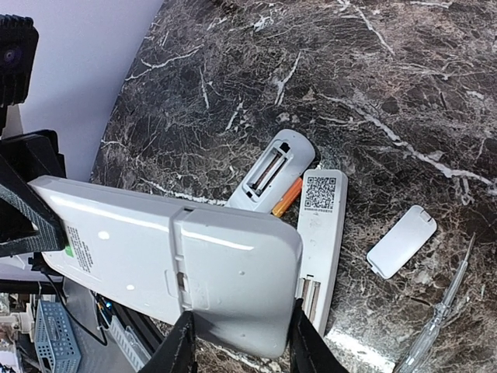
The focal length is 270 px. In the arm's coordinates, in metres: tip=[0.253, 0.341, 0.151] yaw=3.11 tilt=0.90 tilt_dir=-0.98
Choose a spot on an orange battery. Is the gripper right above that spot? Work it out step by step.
Orange battery: at (290, 196)
Going straight down, the gripper lands at: (242, 322)
Gap right in the image ≈ -0.042 m, after correcting for the viewing angle (in raw pixels, the point is right of the landing spot)
Gap up in the image ≈ 0.078 m
Image right, in the arm's axes = (cos(yaw), sin(yaw)) = (cos(3.11), sin(3.11)) = (-1.000, 0.032)
Image up, in the arm's axes = (-sin(yaw), cos(yaw)) = (-0.032, -1.000)
Move = gap right × image right + gap up × image up = -0.042 × (-1.000, 0.032) + 0.078 × (-0.032, -1.000) = (0.040, -0.079) m
New position = tip + move = (0.253, 0.341) + (0.040, -0.079) = (0.293, 0.262) m
Length of the move = √(0.040² + (-0.079)²) = 0.089 m
Lined up (within 0.02 m)? 0.089 ≥ 0.02, so no
